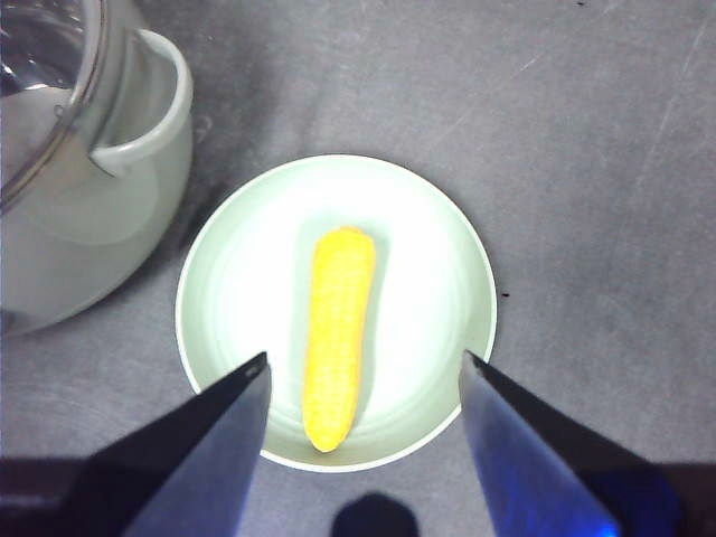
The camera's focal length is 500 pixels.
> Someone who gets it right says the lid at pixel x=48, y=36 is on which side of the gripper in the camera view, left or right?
Left.
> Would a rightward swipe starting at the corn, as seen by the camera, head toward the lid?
No.
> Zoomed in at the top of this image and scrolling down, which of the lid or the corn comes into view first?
The lid.
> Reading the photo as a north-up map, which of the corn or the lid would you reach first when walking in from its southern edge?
The corn.
